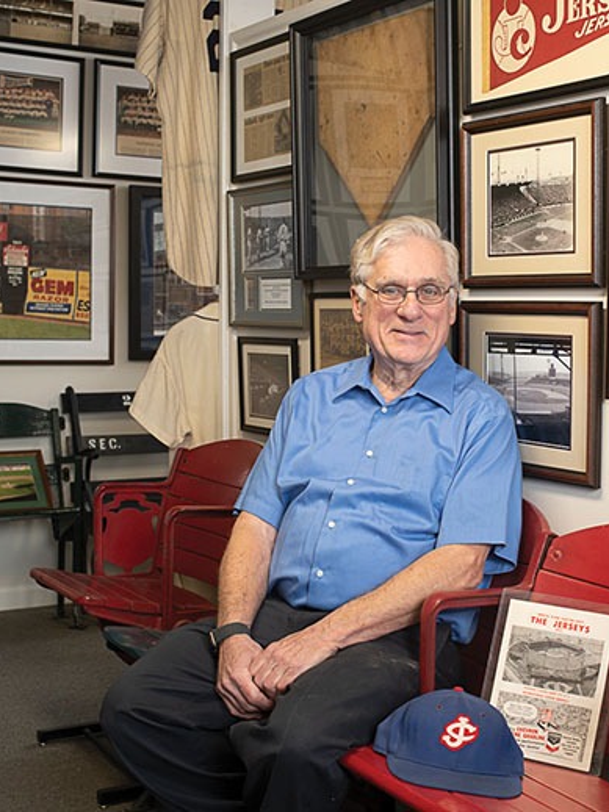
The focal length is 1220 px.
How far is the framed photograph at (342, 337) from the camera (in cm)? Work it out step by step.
Opposite edges: (330, 296), (330, 366)
True size ≈ 20.0 cm
Apparent size = 366 − 296 = 70 px
Distance = focal length × true size ÷ apparent size = 1220 × 20.0 ÷ 70 = 348.6 cm
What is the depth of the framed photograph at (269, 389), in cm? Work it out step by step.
Opposite edges: (262, 337), (265, 433)
True size ≈ 30.3 cm
Apparent size = √((265 − 262)² + (433 − 337)²) = 96 px
Distance = focal length × true size ÷ apparent size = 1220 × 30.3 ÷ 96 = 385.1 cm
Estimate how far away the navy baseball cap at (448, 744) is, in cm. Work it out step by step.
Opposite edges: (374, 735), (524, 759)
True size ≈ 25.3 cm
Apparent size = √((524 − 374)² + (759 − 735)²) = 152 px
Distance = focal length × true size ÷ apparent size = 1220 × 25.3 ÷ 152 = 203.1 cm
